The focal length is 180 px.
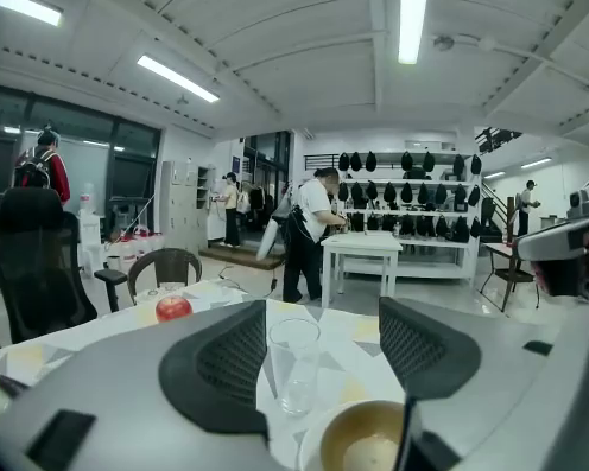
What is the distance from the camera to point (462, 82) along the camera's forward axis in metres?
1.267

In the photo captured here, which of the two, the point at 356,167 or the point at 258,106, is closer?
the point at 356,167

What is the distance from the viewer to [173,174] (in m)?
2.867

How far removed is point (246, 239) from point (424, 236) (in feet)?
12.322

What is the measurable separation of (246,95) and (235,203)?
1.971m

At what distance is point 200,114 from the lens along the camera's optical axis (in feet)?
10.009

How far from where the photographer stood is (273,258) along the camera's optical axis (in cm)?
324.0

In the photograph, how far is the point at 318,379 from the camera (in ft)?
0.826

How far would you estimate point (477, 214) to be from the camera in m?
1.640

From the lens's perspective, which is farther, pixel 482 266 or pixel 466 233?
pixel 482 266

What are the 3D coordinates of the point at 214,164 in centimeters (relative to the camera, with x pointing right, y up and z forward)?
(-204.1, 171.8, 416.0)

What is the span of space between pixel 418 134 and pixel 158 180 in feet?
30.817

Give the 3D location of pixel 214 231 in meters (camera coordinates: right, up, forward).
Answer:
(-1.796, 0.056, 3.949)

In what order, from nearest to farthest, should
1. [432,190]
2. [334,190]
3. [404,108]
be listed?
[334,190], [432,190], [404,108]

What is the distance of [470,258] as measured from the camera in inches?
71.70

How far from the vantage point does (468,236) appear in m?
1.755

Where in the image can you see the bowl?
[361, 462]

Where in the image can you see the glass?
(293, 361)

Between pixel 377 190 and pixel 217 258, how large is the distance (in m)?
3.001
